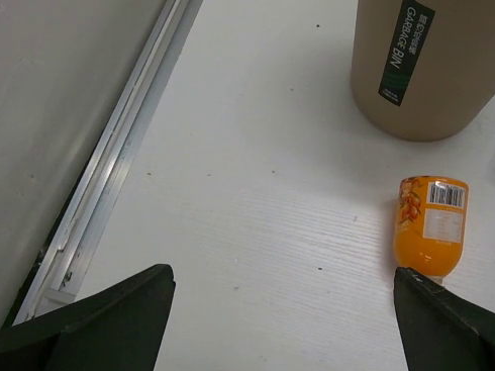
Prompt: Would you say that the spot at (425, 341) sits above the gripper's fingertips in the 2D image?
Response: No.

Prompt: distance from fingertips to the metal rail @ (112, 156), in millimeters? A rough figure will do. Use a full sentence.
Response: The gap from the gripper tips to the metal rail @ (112, 156) is around 394 mm.

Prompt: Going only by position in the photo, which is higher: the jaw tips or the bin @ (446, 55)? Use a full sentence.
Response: In the photo, the bin @ (446, 55) appears higher than the jaw tips.

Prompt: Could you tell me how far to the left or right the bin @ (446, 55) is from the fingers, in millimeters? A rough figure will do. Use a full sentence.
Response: I need to move sideways to line up with the bin @ (446, 55), and the move is 122 mm to the right.

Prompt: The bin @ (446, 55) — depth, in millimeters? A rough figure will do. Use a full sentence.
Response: From the lens, the bin @ (446, 55) is about 309 mm away.

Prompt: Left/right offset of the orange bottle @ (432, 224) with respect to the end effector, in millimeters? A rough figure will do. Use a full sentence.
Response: In the left-right direction, the orange bottle @ (432, 224) is displaced from the claw by 125 mm to the right.

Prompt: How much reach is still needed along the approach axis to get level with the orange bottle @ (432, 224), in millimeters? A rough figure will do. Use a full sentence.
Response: The gripper's remaining advance to be level with the orange bottle @ (432, 224) is 144 mm.

